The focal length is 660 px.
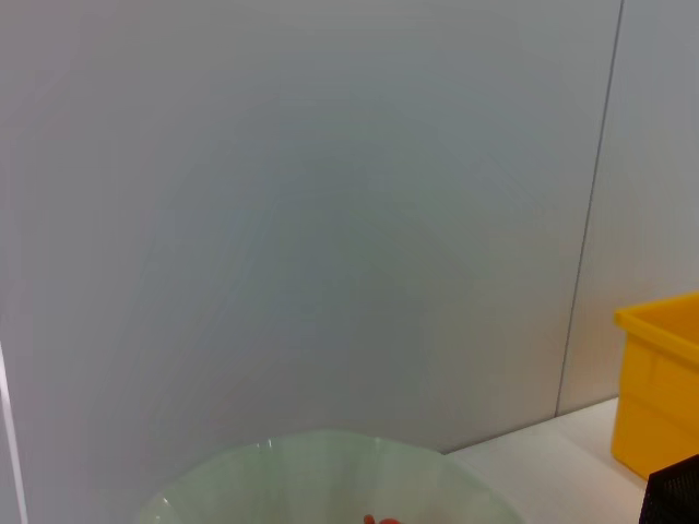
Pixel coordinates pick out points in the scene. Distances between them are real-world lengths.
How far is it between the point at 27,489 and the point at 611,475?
0.380m

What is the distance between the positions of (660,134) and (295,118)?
0.302 meters

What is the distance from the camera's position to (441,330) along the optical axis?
0.455 m

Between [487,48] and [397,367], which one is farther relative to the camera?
[397,367]

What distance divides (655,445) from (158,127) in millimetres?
379

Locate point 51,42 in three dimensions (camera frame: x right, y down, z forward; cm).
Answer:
(-12.3, -9.5, 28.6)

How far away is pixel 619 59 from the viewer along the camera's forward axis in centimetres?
45.5

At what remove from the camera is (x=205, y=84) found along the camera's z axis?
323 millimetres

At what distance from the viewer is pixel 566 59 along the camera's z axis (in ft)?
1.418

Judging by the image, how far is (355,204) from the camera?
388 millimetres

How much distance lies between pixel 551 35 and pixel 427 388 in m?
0.245

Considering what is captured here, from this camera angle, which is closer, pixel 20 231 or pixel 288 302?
pixel 20 231

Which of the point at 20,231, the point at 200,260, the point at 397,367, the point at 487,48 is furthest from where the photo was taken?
the point at 397,367

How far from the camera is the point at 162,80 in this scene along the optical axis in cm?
31.3

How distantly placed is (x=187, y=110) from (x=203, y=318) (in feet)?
0.364

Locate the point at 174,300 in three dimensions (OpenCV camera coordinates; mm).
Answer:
(-88, 19, 351)

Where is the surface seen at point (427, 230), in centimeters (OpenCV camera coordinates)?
(5.4, -2.1, 42.1)

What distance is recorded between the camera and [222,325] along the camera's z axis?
1.213ft

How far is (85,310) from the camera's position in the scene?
330 mm

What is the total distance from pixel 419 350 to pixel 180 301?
0.570ft

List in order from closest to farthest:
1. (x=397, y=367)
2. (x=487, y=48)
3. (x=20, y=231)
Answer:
(x=20, y=231), (x=487, y=48), (x=397, y=367)

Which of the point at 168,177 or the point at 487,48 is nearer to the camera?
the point at 168,177

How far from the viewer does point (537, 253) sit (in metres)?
0.478
